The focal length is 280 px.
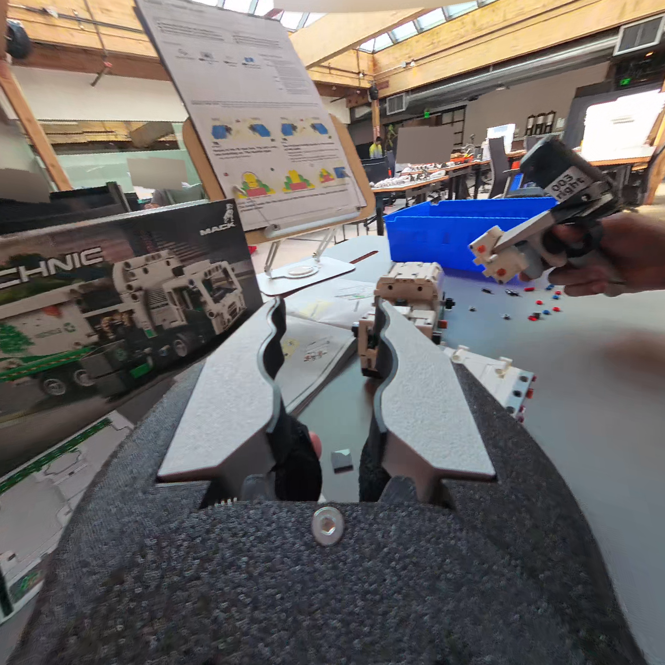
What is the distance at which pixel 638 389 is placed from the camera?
25.6 cm

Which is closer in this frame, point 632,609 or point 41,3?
point 632,609

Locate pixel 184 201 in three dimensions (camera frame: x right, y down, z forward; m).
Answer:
(-1.674, -1.479, 3.155)

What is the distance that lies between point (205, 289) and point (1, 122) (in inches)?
305.40

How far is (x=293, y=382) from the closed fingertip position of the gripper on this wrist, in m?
0.183

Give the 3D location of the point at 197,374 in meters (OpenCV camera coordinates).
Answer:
(-0.043, 0.013, 0.089)

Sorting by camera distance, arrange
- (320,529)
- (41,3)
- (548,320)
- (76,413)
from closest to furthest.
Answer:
(320,529) → (76,413) → (548,320) → (41,3)

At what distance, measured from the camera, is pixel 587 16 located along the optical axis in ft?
15.829

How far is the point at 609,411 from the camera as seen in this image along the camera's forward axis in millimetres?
241

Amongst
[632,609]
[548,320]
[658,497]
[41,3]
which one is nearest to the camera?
[632,609]

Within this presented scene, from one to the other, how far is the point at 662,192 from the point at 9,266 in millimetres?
6285

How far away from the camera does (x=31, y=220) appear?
0.844m

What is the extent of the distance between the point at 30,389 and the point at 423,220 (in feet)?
2.029

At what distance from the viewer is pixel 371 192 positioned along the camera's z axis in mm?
618

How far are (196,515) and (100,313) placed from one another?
13.02 inches

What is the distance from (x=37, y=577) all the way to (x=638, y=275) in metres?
0.581

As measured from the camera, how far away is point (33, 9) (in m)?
4.036

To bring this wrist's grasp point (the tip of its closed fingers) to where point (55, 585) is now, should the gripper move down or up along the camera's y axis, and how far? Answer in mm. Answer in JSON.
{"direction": "down", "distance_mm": 56}

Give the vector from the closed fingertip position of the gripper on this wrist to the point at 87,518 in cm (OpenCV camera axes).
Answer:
(-4.8, 5.1, -9.9)

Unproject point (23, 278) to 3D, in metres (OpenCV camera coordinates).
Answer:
(-0.270, -0.047, 0.244)

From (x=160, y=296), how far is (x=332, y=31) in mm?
6833

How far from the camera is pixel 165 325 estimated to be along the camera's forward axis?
34.8 cm

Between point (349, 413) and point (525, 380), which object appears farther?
point (349, 413)

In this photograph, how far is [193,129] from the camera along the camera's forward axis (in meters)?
0.458

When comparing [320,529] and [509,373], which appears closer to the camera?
[320,529]

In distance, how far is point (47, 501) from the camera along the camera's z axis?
0.231m

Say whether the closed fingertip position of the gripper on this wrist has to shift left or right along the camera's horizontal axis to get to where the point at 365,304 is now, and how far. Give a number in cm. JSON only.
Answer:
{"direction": "right", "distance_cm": 5.6}
